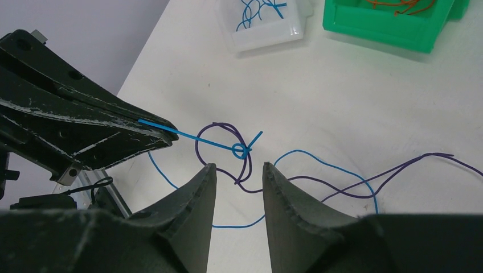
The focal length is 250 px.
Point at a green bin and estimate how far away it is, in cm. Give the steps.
Position in the image: (408, 31)
Edges: (323, 26), (443, 26)
Apparent size = 443 - 323 = 120 px
Actual size ≈ 11.8 cm
Depth = focal length · actual size / apparent size = 250 · 11.8 / 120 = 24.6 cm
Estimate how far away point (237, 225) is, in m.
0.319
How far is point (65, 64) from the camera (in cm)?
17.2
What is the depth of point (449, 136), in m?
0.224
